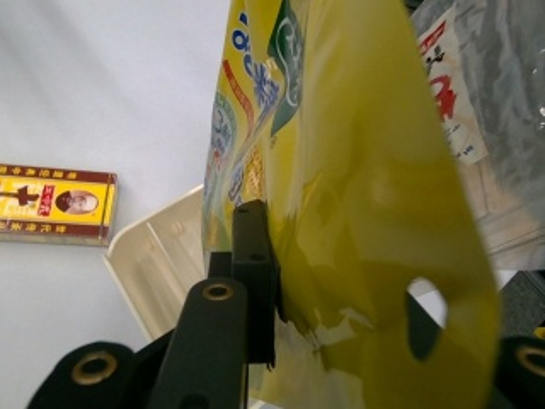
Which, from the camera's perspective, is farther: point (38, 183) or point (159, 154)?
point (159, 154)

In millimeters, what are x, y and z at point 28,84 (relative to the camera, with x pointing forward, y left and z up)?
(344, 240, 118)

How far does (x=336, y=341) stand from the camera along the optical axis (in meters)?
0.07

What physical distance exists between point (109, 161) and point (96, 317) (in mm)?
142

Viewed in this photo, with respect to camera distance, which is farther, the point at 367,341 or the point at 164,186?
the point at 164,186

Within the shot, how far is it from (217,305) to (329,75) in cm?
4.7

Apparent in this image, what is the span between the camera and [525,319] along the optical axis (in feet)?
3.98

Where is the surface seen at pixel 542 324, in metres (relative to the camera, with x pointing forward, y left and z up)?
(1.224, -0.844, -0.378)

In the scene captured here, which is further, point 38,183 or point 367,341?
point 38,183

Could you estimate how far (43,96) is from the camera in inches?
13.51

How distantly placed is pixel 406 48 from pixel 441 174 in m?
0.02

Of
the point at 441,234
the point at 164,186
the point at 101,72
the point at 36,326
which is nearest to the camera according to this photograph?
the point at 441,234

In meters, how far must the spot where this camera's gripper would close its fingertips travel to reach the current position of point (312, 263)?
0.04

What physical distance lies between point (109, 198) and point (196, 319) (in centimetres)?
26.1

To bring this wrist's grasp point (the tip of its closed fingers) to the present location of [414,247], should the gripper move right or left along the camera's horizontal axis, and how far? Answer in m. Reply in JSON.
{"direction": "right", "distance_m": 0.021}

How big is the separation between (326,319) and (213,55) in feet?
1.32

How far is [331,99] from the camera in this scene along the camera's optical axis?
0.212 feet

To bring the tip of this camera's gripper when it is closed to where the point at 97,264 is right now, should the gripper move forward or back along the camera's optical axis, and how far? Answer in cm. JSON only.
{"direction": "forward", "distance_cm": 18.4}

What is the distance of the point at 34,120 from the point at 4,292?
0.529 ft

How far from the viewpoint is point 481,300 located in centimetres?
5.2

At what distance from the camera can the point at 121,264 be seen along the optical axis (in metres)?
0.27

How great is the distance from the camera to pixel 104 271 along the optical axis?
29.5cm

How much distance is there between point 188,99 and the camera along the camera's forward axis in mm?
385

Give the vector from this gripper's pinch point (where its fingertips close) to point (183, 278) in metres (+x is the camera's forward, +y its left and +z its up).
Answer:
(0.194, 0.076, -0.056)

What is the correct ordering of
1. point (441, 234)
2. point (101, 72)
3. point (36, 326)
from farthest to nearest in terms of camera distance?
point (101, 72) → point (36, 326) → point (441, 234)

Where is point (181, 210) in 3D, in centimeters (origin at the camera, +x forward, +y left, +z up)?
(29.3, 7.4, -0.5)

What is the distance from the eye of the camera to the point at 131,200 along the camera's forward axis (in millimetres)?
326
